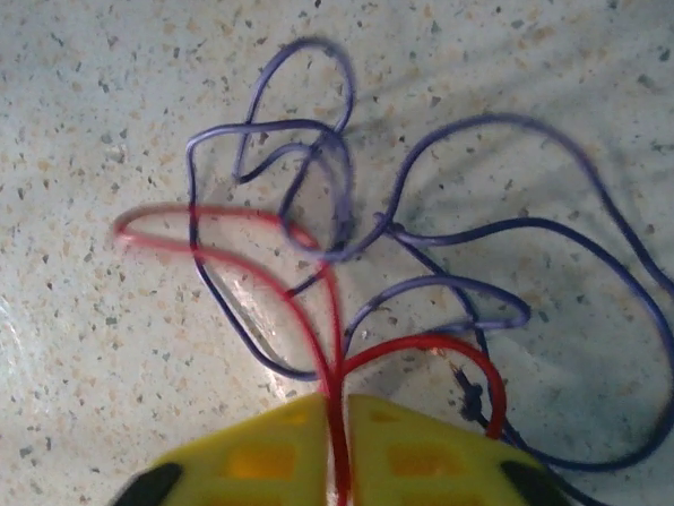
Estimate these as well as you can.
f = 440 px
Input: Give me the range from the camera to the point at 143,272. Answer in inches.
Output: Looks like 4.8in.
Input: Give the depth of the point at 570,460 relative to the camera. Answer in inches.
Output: Estimated at 3.6in.
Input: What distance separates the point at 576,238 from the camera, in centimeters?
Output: Looks like 9.1cm.
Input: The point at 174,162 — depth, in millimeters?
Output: Around 120mm.
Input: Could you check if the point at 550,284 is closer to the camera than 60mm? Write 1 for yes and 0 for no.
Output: 0
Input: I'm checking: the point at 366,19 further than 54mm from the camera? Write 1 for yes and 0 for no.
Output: 1
